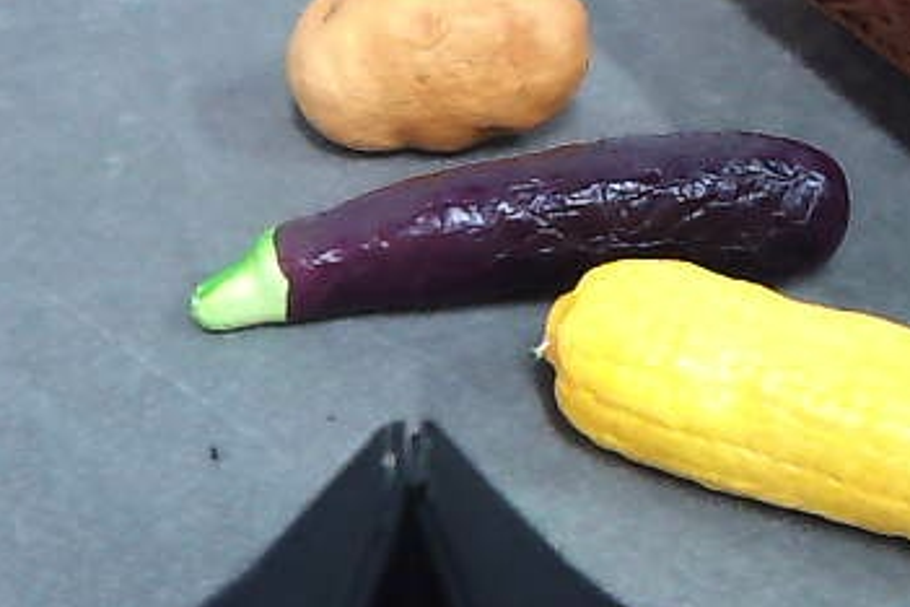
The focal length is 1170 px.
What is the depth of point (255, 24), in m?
0.451
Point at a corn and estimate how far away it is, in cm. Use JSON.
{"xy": [869, 418], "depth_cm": 22.7}
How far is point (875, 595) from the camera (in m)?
0.236
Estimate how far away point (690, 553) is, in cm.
24.6
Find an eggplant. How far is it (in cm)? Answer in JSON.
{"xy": [558, 224], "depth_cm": 29.3}
